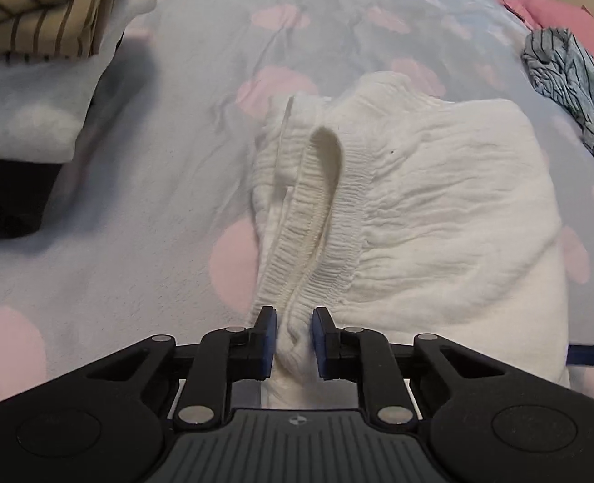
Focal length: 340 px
**Question:** Out of the spotted bed @ [186, 187] and the spot at [299, 146], which one is the farther away?
**Answer:** the spotted bed @ [186, 187]

**Question:** Say which is more distant from the camera: the spot at [375, 124] or the spot at [547, 108].
**Answer:** the spot at [547, 108]

**Question:** How much distance separates the camera from the spot at [427, 240]?
**Answer:** 6.4 in

**Question:** The spot at [437, 367] is it farther from camera than the spot at [82, 27]? Yes or no?
**Answer:** no

**Question:** Compute the depth of the spot at [582, 230] in camera coordinates.
**Answer:** 12.2 in

**Question:** Between the spot at [582, 230] and the spotted bed @ [186, 187], how far is it?
**Answer:** 17.3 in

